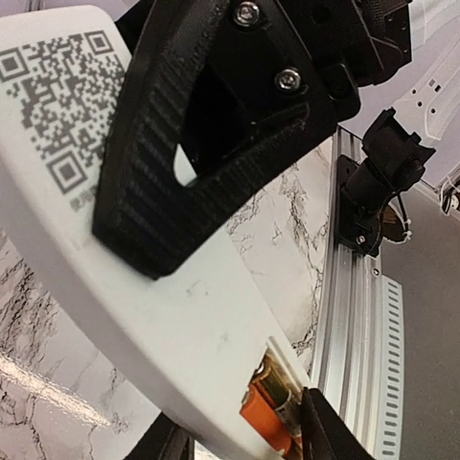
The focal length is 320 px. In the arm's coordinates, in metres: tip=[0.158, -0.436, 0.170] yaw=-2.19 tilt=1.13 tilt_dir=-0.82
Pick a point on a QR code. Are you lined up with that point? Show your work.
QR code: at (63, 80)
Spot straight below the gripper: (247, 404)
Offset right in the picture ~ -0.060 m
Offset up in the picture ~ 0.029 m
Picture right, in the arm's axes = (cos(yaw), sin(yaw)) = (cos(-2.19), sin(-2.19)) = (-0.580, -0.814)
Picture up, in the arm's axes = (-sin(yaw), cos(yaw)) = (0.814, -0.580)
Move = offset right * picture right + offset up * picture up = -0.060 * (-0.580, -0.814) + 0.029 * (0.814, -0.580) = (0.058, 0.032) m
Goal = tip + move = (0.158, -0.436) + (0.058, 0.032) = (0.216, -0.404) m
Distance to move = sqrt(0.058**2 + 0.032**2) = 0.066 m
Lined up (within 0.02 m)? 0.066 >= 0.02, so no
